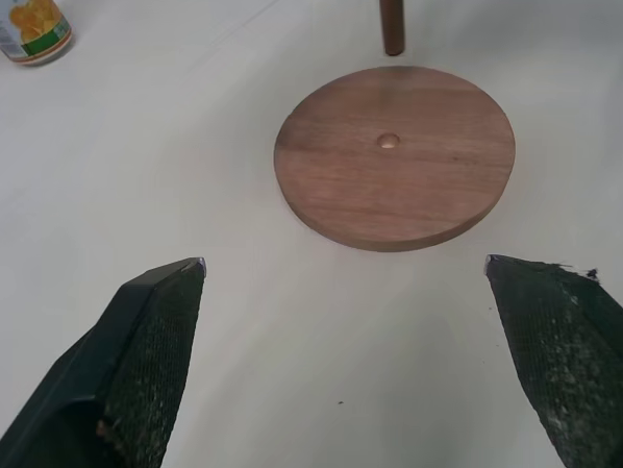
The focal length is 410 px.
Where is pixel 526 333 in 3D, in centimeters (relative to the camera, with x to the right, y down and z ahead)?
(4.4, 2.1, 8.4)

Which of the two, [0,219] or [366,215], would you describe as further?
[0,219]

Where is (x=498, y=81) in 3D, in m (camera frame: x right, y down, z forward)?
(0.121, -0.099, 0.264)

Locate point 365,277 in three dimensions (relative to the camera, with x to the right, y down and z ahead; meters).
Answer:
(0.027, 0.022, 0.206)

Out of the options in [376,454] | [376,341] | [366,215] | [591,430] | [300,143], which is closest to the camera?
[591,430]

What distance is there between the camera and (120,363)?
0.198 ft

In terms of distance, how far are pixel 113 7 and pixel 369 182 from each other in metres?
0.364

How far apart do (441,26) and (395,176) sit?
156 millimetres

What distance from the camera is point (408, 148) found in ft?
0.767

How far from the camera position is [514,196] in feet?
0.711

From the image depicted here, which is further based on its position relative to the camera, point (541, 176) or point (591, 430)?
point (541, 176)

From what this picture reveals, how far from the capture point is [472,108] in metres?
0.242

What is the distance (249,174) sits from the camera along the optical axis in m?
0.256

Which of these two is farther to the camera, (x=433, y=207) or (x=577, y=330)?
(x=433, y=207)

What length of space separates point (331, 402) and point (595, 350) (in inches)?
4.96

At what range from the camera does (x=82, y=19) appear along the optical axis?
0.411 m

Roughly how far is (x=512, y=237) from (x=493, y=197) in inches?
0.86

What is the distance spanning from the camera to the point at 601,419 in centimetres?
6.3

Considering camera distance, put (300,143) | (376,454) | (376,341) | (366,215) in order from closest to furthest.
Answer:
(376,454) → (376,341) → (366,215) → (300,143)

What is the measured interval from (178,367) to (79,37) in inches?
16.79

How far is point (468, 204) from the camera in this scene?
0.208 meters

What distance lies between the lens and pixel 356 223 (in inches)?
8.42

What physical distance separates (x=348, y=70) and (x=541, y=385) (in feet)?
0.862
